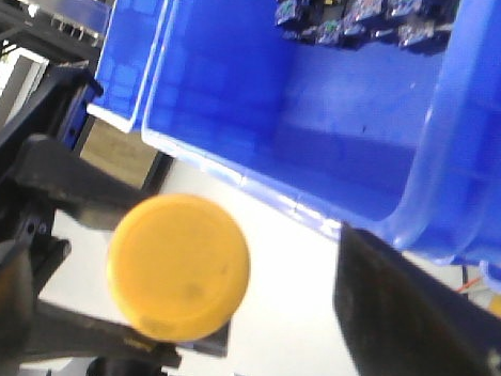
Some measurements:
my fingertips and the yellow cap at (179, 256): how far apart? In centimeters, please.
Roughly 2.4 cm
